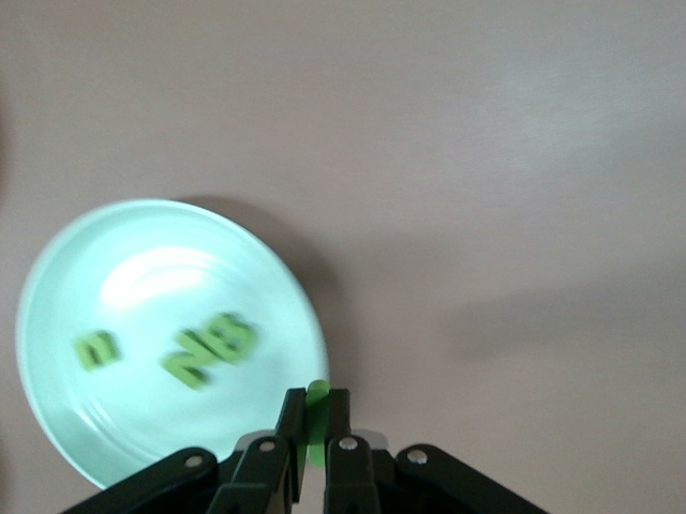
[INFO] less depth (point 192,363 vs the green letter at 316,393): green letter at 316,393
[INFO] less depth (point 669,236 vs point 74,483): point 669,236
[INFO] less depth (point 300,483 vs point 241,327): point 300,483
[INFO] point 385,481 range from camera (mm): 100
[INFO] 3D distance between point 300,483 and point 241,327 (mm): 84
[INFO] point 148,470 z-depth (mm): 105
[INFO] range point 74,483 to the green letter at 316,393 (mm): 194
[INFO] Distance (point 669,236, point 148,470) (mm): 213
